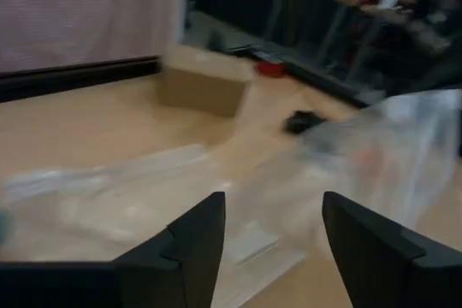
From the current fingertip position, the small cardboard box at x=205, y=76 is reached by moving 6.8 centimetres to the left, 3.2 centimetres up and 25.3 centimetres forward.
